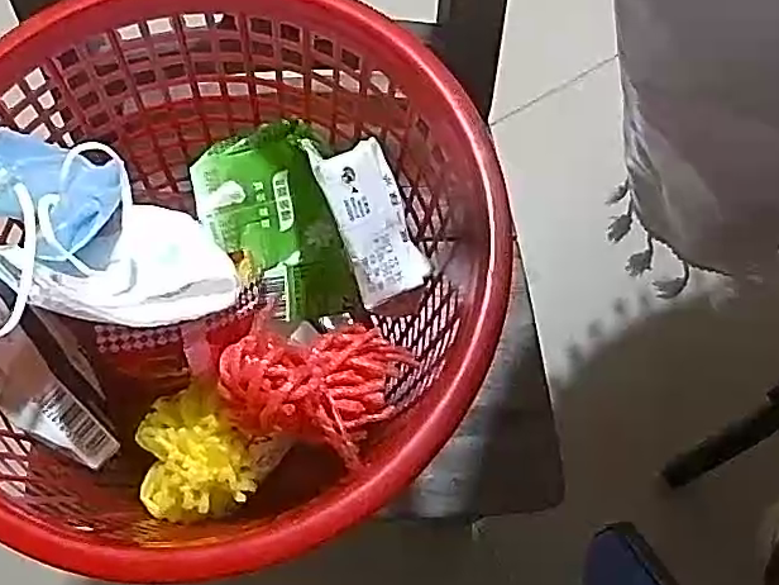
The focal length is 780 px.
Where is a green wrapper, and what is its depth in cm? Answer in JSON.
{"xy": [261, 203], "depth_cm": 32.3}
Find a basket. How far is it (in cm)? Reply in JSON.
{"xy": [156, 66], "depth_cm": 29.5}
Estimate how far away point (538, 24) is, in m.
0.759
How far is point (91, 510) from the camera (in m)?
0.259
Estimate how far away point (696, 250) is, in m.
0.349
